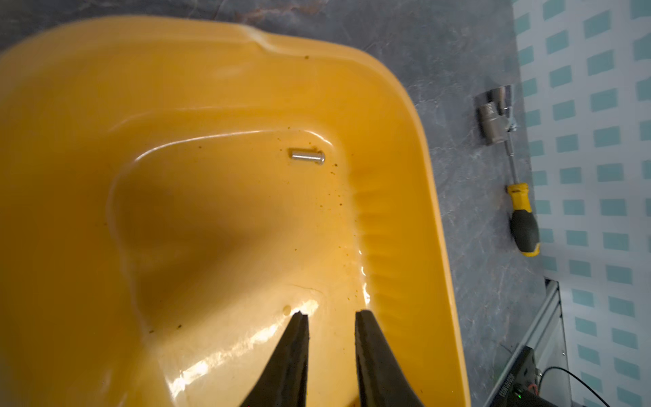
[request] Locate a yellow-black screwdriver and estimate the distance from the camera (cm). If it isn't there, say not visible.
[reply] 523,218, 34.4cm
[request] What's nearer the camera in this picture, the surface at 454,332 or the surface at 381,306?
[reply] the surface at 454,332
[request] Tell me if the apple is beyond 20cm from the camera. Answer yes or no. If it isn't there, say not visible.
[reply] not visible
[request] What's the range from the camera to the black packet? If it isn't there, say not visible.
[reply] not visible
